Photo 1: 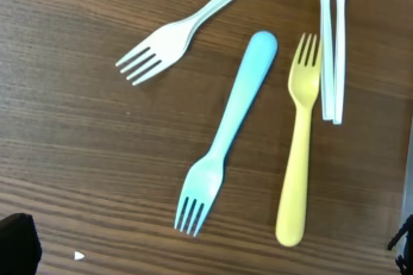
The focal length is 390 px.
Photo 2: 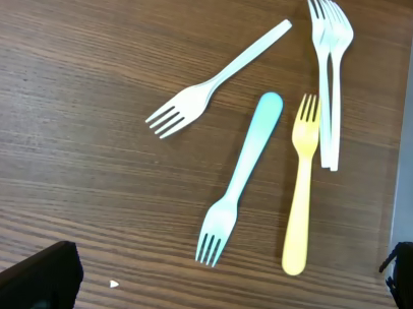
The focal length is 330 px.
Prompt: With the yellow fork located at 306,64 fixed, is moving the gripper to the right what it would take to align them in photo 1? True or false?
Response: true

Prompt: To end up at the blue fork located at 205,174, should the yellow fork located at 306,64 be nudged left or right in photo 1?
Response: left

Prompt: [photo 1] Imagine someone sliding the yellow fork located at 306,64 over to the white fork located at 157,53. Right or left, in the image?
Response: left

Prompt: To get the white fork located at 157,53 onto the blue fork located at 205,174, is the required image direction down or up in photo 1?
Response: down

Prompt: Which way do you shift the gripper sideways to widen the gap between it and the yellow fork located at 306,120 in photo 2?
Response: left

